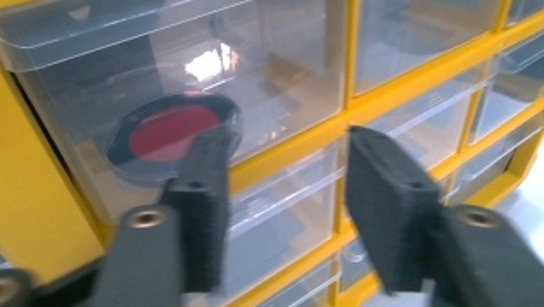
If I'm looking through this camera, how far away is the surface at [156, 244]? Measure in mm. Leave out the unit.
64
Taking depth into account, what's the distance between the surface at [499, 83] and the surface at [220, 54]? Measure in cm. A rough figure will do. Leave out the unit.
24
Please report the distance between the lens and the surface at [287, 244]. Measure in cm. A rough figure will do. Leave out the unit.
22
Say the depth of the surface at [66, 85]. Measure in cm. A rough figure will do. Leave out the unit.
10
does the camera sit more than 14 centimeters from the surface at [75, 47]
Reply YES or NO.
NO
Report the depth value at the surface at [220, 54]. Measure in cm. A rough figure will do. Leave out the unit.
12
